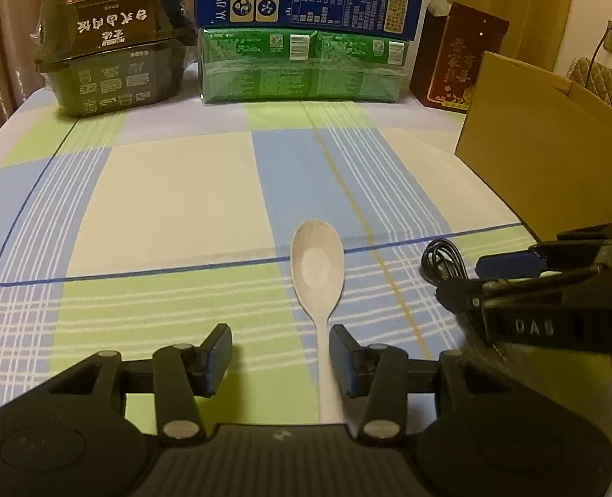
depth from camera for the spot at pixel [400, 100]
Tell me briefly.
The spot at pixel [400, 100] sits 17.7 inches from the camera.
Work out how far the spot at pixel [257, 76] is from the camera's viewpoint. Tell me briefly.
The range from the camera to the spot at pixel [257, 76] is 14.2 inches.
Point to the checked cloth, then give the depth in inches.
[179, 214], 9.4 inches
